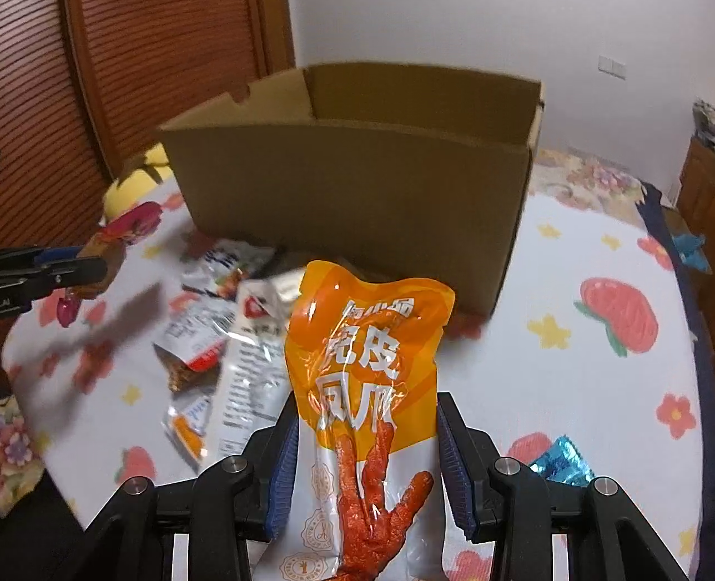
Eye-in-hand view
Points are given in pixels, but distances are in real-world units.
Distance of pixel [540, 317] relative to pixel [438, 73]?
28.4 cm
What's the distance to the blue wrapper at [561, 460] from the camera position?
13.3 cm
